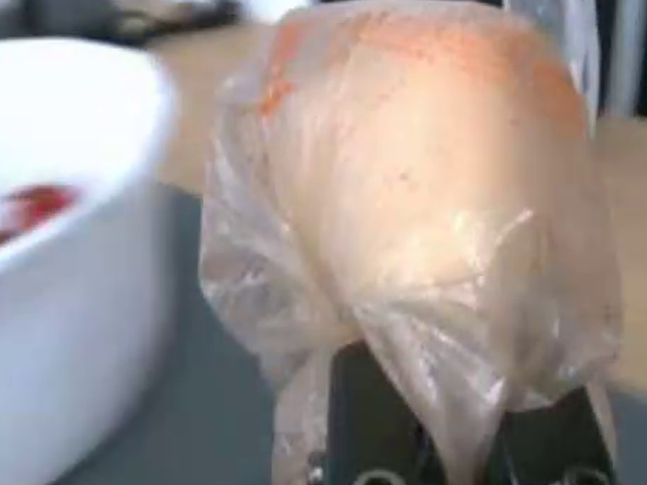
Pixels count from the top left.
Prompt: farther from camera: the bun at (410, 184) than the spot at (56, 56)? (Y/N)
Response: N

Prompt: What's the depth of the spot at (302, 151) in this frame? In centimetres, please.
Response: 13.0 cm

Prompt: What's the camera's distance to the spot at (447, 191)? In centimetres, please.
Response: 11.2 cm

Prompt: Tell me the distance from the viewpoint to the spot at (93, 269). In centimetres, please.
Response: 28.7 cm

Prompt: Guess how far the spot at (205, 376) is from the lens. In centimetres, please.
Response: 34.6 cm

